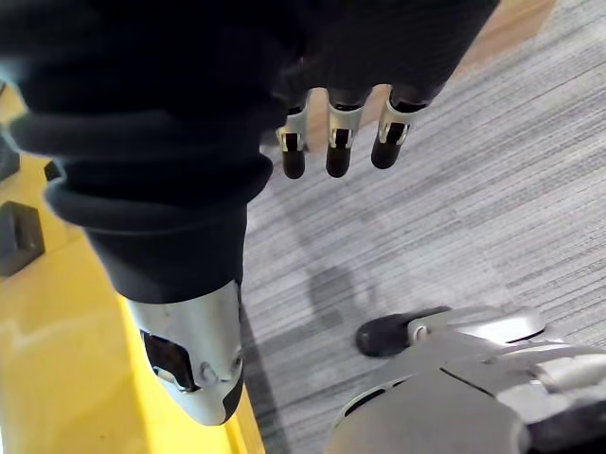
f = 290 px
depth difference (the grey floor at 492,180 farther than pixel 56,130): 52 cm.
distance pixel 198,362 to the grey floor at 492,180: 65 cm.
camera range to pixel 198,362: 8 cm.
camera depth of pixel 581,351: 12 cm.
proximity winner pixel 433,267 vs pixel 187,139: Pixel 187,139.
